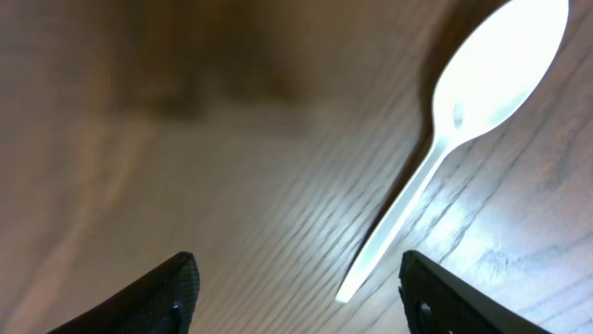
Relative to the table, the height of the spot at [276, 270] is 0.0 cm.
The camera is 13.7 cm above the table.
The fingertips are 5.9 cm off the table.
